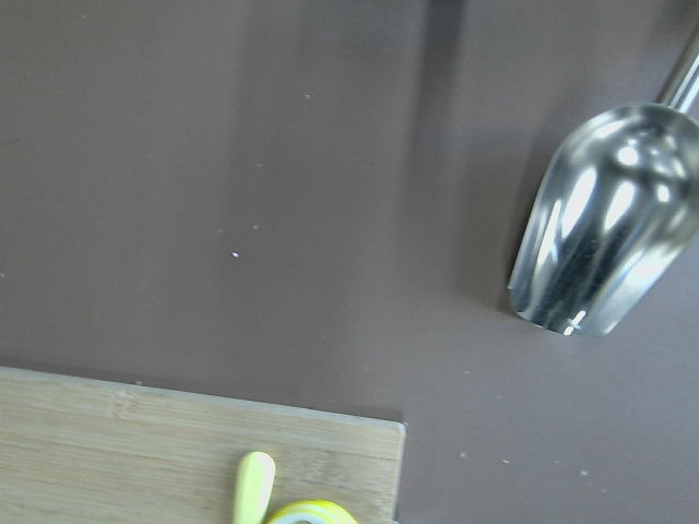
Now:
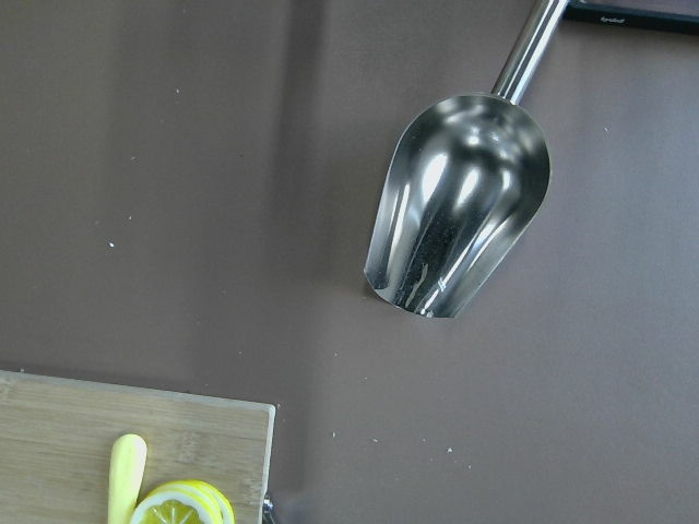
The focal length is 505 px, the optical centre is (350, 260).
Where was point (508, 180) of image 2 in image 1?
[666, 196]
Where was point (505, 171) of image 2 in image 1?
[662, 186]
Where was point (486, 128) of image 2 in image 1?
[645, 140]
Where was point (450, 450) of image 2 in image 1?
[584, 473]
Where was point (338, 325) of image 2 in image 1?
[470, 342]
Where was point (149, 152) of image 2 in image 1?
[275, 157]
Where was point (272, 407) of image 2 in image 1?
[402, 426]
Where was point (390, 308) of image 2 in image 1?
[527, 325]
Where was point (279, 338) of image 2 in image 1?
[407, 355]
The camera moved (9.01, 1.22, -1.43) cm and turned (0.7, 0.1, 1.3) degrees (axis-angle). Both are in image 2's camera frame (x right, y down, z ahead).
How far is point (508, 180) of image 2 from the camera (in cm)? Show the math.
Same point in image 1: (666, 196)
Lens distortion: small
With the camera's turn undone = (666, 196) rotated by (-0.7, -0.1, -1.3) degrees = (663, 195)
Parallax in x = 663 - 508 = 155 px
Pixels from centre = 663 - 350 = 313 px
Depth = (focal length * move right - pixels from centre * move ahead) / parallax = (505 * 9.01 - 313 * (-1.43)) / 155 = (4550.05 - (-447.59)) / 155 = 4997.64 / 155 = 32.2 cm
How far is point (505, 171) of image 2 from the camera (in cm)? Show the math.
Same point in image 1: (662, 186)
Lens distortion: small
With the camera's turn undone = (662, 186) rotated by (-0.7, -0.1, -1.3) degrees = (659, 185)
Parallax in x = 659 - 505 = 154 px
Pixels from centre = 659 - 350 = 309 px
Depth = (focal length * move right - pixels from centre * move ahead) / parallax = (505 * 9.01 - 309 * (-1.43)) / 154 = (4550.05 - (-441.87)) / 154 = 4991.92 / 154 = 32.4 cm
